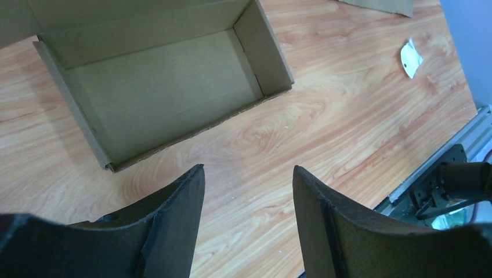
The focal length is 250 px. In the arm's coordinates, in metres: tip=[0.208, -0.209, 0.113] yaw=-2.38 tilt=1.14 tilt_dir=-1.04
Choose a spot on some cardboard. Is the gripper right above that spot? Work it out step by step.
Cardboard: pixel (161, 66)
Where the gripper would land: (198, 178)
Offset right in the picture ≈ -0.042 m
Offset up in the picture ≈ 0.105 m
Picture right, in the arm's axes = (cos(yaw), sin(yaw)) = (cos(-2.38), sin(-2.38)) = (-0.724, -0.690)
Picture up, in the arm's axes = (-sin(yaw), cos(yaw)) = (0.690, -0.724)
Move = offset right × picture right + offset up × picture up = -0.042 × (-0.724, -0.690) + 0.105 × (0.690, -0.724) = (0.103, -0.047) m
Target = tip + move = (0.208, -0.209) + (0.103, -0.047) = (0.311, -0.256) m
Length of the move = √(0.103² + (-0.047)²) = 0.113 m
Lined up (within 0.02 m)? 0.113 ≥ 0.02, so no
